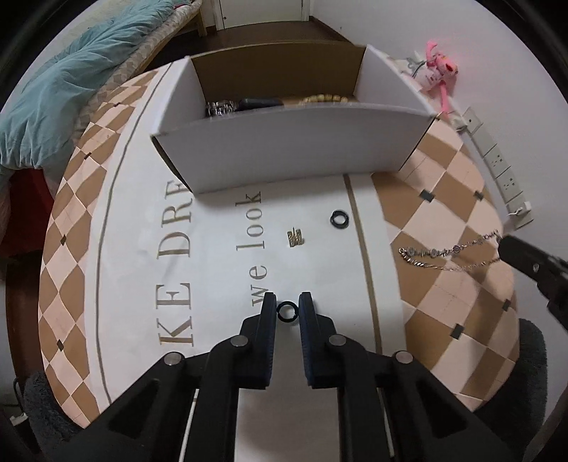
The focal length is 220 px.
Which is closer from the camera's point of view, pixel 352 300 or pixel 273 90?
pixel 352 300

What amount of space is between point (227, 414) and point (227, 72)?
0.246 meters

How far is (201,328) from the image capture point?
13.1 centimetres

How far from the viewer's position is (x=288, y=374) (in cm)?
12.2

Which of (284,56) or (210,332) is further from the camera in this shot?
(284,56)

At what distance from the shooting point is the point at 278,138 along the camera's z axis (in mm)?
121

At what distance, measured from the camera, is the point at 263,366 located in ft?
0.228

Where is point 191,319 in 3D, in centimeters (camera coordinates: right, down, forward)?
(-6.5, 5.3, 13.2)

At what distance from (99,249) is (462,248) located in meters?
0.330

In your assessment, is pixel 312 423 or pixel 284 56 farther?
pixel 284 56

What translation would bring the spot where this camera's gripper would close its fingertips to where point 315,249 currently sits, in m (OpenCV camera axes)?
(0.020, -0.029, 0.017)

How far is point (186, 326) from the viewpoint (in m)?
0.131

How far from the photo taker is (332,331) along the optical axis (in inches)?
3.49

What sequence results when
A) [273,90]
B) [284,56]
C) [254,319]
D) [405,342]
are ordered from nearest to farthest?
[254,319]
[405,342]
[284,56]
[273,90]

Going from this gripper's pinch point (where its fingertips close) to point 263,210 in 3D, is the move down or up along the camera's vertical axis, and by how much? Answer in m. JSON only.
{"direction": "up", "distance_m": 0.057}

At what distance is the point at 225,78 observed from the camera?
0.547 feet

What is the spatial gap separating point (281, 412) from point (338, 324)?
0.073 metres

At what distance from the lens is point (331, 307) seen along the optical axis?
5.33 inches

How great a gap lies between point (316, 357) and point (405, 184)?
161 mm

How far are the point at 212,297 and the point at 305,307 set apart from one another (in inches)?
2.63

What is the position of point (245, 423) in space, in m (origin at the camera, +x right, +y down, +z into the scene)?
(-0.028, 0.125, 0.109)

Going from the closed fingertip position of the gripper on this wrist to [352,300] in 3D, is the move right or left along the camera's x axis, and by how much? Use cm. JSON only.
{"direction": "right", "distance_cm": 4.5}

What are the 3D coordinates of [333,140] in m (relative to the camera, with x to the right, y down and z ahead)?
(0.030, -0.065, 0.127)

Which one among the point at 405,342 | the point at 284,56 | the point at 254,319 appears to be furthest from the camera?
the point at 284,56

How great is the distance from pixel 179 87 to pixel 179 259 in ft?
0.434

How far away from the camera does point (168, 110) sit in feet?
0.351

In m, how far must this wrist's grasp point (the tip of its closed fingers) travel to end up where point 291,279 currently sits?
0.016
